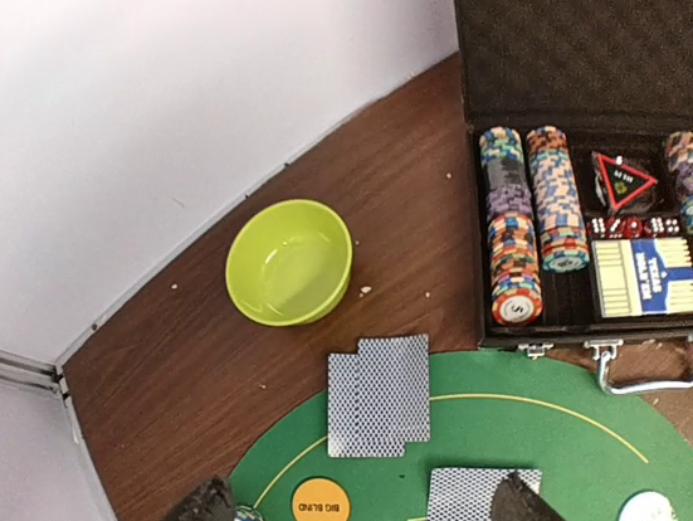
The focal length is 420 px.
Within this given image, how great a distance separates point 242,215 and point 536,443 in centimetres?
36.0

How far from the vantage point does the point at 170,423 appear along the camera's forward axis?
372 millimetres

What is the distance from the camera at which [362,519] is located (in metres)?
0.292

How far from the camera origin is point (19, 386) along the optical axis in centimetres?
41.6

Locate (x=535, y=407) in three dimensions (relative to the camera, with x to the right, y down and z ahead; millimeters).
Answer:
(147, 113, 293)

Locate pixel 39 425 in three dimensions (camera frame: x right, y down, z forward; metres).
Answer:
(-0.391, 0.202, 0.409)

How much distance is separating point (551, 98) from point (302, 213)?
252 mm

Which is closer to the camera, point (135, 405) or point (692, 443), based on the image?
point (692, 443)

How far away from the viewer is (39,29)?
8.80 inches

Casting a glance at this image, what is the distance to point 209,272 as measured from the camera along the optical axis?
0.428 meters

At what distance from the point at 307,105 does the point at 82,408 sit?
1.408ft

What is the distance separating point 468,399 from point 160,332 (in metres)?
0.315

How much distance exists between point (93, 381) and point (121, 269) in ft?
0.444

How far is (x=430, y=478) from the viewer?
28.9 centimetres

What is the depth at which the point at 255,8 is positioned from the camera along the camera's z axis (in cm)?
31.7

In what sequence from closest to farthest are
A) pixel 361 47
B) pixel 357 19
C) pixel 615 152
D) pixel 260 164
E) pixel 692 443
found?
pixel 692 443, pixel 615 152, pixel 357 19, pixel 361 47, pixel 260 164

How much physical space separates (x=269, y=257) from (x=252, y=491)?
0.213 metres

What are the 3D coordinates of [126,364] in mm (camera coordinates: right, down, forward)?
(-243, 111, 413)

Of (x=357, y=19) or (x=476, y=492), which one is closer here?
(x=476, y=492)

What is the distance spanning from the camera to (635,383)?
277 mm

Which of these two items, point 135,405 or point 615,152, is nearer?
point 615,152

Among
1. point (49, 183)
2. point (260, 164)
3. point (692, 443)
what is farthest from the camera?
point (260, 164)

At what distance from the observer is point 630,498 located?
9.46 inches
